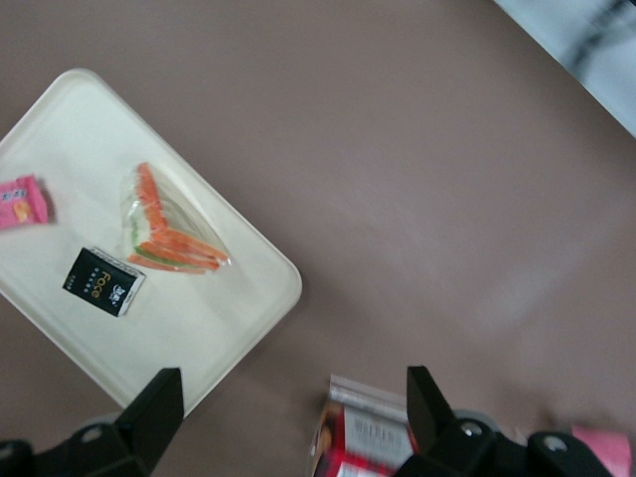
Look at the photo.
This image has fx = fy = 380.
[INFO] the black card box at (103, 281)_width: 0.074 m
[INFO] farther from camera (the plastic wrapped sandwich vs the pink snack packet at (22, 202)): the pink snack packet
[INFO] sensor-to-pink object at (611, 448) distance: 0.400 m
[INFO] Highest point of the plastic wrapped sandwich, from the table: 0.104 m
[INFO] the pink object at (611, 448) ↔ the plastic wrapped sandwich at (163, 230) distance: 0.508 m
